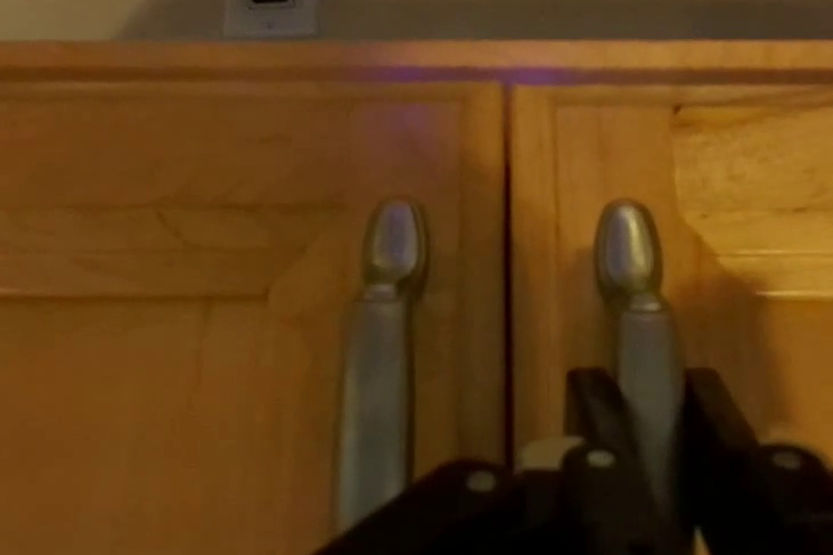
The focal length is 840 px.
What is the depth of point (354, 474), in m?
0.155
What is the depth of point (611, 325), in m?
0.178
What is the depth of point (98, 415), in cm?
19.0
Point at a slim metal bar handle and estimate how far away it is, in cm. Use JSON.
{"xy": [626, 242], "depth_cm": 18.1}
